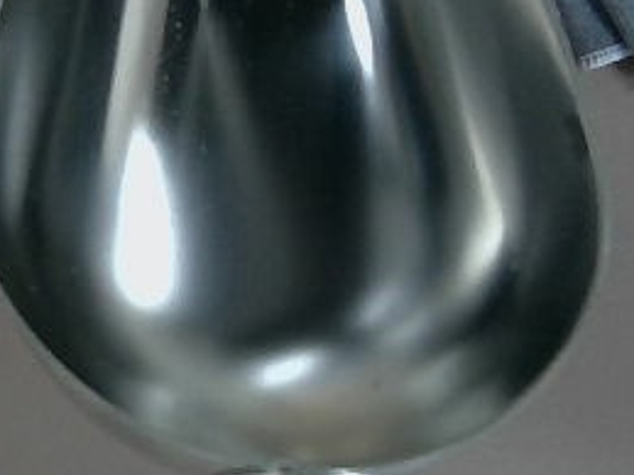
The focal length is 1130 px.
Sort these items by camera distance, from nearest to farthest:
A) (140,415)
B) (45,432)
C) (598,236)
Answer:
1. (140,415)
2. (598,236)
3. (45,432)

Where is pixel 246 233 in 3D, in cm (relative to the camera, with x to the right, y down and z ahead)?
(-0.9, 0.0, 14.3)

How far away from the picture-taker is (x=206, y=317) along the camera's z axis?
0.141 m

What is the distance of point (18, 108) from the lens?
14.3 cm

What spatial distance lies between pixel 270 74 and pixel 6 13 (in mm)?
35

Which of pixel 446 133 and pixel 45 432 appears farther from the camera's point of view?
pixel 45 432

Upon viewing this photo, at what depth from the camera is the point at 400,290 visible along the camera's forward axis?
14.5cm

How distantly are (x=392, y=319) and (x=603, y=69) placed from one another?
34.9cm

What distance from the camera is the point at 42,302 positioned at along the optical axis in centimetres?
14.0

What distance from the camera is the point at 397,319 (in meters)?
0.144

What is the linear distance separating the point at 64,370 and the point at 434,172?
5.4 cm

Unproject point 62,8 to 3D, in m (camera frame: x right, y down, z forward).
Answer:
(-0.033, -0.030, 0.144)

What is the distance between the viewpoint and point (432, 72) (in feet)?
0.493

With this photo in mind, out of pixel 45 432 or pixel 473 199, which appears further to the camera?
pixel 45 432

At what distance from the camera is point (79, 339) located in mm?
139

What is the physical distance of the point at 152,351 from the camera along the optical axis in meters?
0.139

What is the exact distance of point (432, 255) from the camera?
147 millimetres

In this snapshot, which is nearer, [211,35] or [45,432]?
[211,35]

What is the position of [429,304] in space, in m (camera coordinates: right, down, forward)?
(0.014, 0.009, 0.146)

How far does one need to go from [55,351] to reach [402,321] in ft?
0.144

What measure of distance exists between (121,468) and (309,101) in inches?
10.61

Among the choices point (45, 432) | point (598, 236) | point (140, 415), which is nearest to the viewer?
point (140, 415)

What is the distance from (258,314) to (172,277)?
0.038 ft
